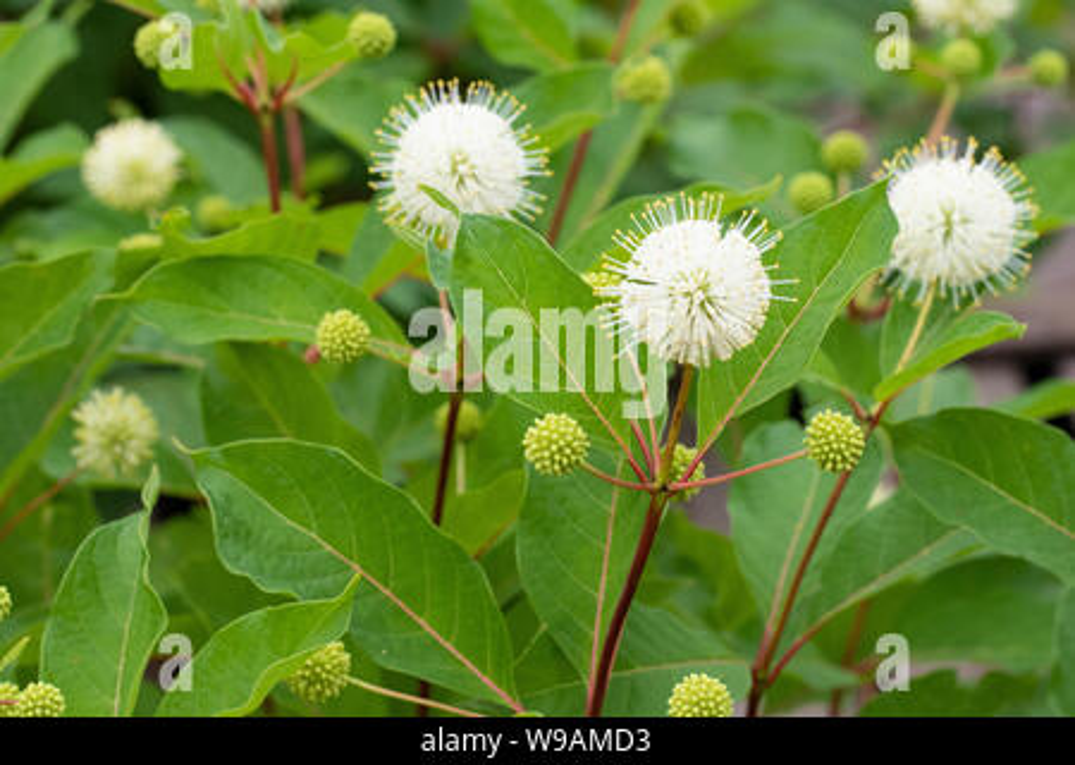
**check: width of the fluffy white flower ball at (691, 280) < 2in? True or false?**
true

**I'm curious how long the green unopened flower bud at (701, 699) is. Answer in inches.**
0.5

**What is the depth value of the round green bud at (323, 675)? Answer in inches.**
16.4

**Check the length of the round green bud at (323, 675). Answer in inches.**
0.5

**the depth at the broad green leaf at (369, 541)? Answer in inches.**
16.7

